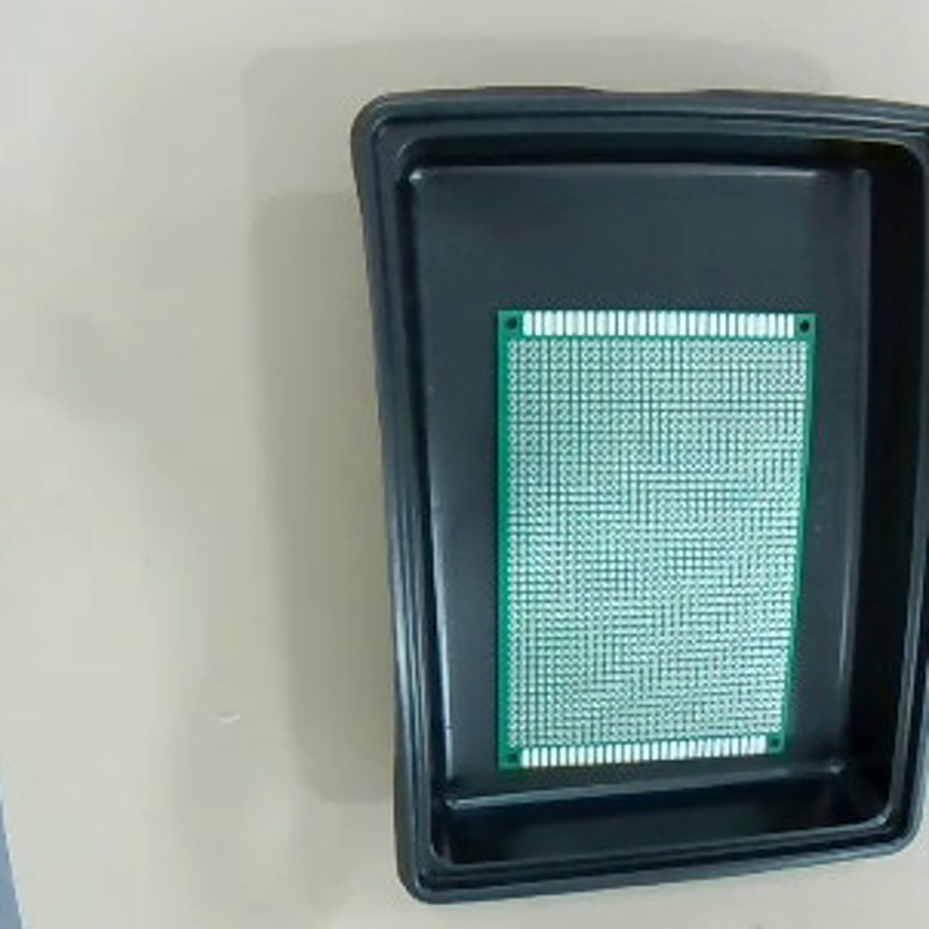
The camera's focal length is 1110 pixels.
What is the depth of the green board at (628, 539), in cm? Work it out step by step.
True span: about 7.9 cm
Edges: (499, 539), (801, 539)
Span in pixels = 801 - 499 = 302 px
Depth = focal length * true span / span in pixels = 1110 * 7.9 / 302 = 29.0 cm
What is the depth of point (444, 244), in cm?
24.5
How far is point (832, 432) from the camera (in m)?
0.27
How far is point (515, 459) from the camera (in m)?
0.27
